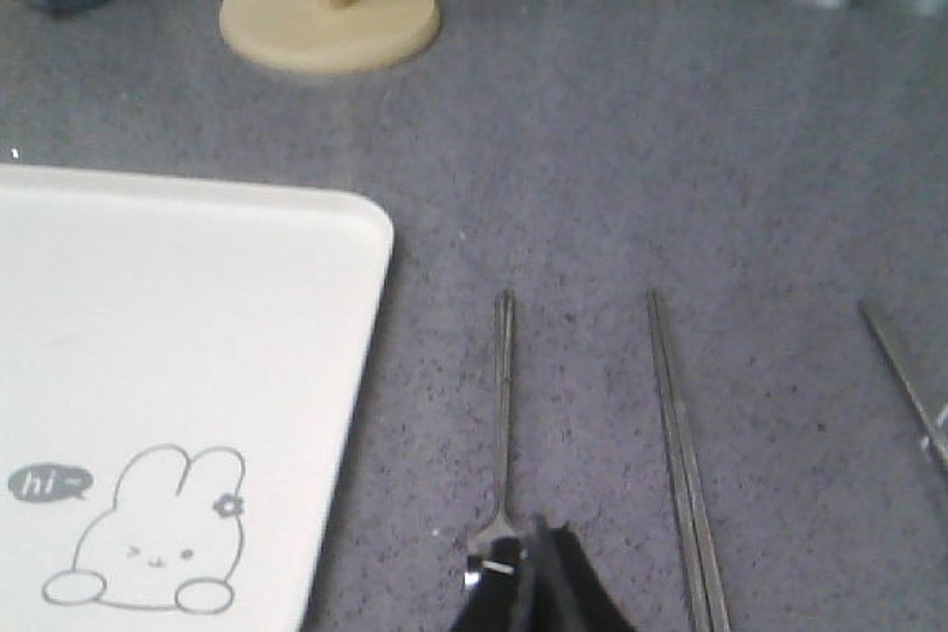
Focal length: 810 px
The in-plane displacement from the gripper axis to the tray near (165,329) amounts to 17 centimeters left and 4 centimeters down.
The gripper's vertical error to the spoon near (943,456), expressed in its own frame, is 8 centimeters down.
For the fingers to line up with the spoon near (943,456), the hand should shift 18 centimeters right.
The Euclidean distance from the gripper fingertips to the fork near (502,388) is 25 centimeters.
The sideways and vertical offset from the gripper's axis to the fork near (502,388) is 1 centimeter left and 6 centimeters down.
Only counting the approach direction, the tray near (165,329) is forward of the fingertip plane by 26 centimeters.
